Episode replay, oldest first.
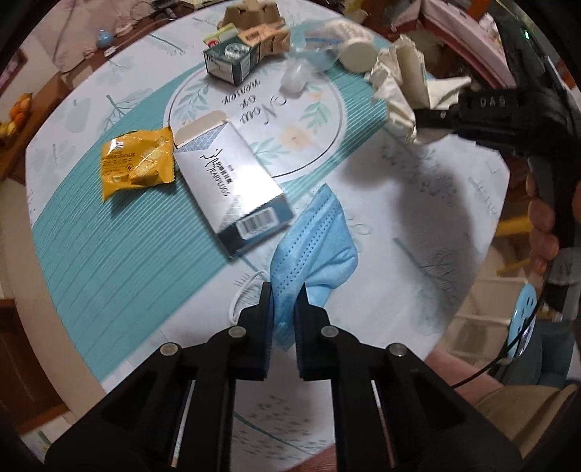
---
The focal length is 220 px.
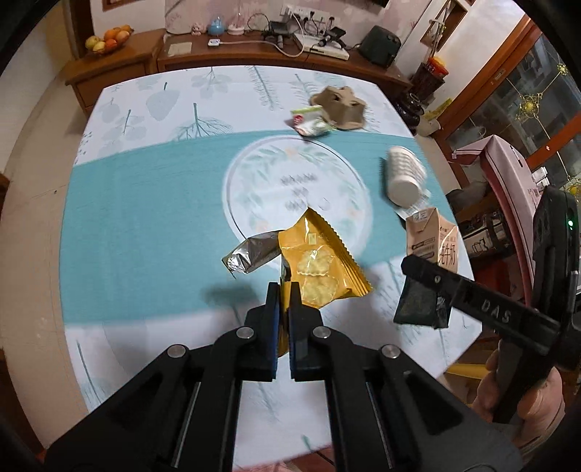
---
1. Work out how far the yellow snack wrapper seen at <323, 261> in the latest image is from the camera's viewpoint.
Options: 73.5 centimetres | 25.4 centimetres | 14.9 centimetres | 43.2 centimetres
14.9 centimetres
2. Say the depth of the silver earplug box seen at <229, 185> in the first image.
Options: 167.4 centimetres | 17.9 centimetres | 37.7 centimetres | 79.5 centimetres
17.9 centimetres
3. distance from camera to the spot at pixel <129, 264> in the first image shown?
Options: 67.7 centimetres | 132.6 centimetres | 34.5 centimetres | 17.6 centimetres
17.6 centimetres
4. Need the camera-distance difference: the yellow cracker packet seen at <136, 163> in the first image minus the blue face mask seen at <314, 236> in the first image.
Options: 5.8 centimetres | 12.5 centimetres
5.8 centimetres
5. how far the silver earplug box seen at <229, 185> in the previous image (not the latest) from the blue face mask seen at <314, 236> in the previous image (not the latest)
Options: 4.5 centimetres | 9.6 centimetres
9.6 centimetres
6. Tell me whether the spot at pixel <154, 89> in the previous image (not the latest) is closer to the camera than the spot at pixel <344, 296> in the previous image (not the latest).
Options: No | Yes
No
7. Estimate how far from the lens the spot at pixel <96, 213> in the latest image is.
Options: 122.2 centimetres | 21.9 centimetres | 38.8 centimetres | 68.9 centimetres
21.9 centimetres
